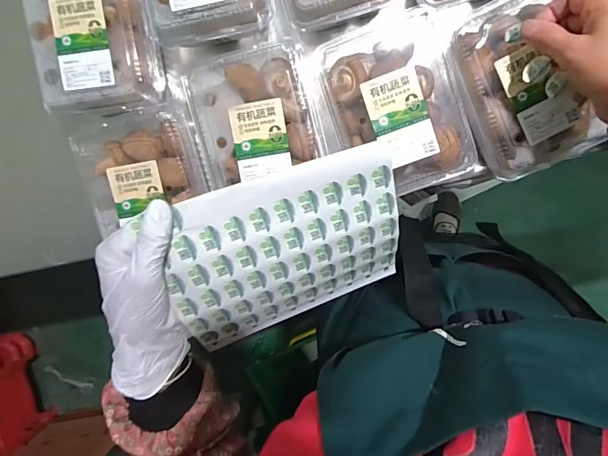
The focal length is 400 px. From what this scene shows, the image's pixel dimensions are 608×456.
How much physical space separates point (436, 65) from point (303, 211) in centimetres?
24.3

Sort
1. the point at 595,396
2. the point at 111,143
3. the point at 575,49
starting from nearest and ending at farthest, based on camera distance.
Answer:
1. the point at 595,396
2. the point at 575,49
3. the point at 111,143

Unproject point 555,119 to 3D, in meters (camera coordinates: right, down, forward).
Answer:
(0.246, -0.106, 0.387)

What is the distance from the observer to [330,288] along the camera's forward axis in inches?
15.84

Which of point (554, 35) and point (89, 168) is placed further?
point (89, 168)

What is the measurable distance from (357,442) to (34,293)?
163.4 cm

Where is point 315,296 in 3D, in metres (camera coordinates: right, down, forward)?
(0.012, 0.069, 0.402)

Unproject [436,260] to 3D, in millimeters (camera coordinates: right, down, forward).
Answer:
(159, 39, 474)

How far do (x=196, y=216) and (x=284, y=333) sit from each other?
957mm

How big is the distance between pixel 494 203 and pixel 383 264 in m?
0.934

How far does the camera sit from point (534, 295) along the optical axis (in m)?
0.405

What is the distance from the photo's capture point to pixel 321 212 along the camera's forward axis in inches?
12.99

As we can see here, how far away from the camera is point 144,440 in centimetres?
33.2

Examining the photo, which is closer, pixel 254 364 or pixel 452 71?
pixel 452 71

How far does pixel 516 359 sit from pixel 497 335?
0.068 ft

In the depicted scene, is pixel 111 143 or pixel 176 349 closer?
pixel 176 349

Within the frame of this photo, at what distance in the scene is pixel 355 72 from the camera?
0.410m

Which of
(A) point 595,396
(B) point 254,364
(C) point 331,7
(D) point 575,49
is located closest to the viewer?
(A) point 595,396

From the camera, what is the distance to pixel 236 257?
1.076 feet

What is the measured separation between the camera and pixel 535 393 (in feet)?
0.700

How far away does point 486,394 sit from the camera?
0.708 feet

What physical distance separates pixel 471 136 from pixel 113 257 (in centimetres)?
36.5

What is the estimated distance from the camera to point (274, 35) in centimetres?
46.0
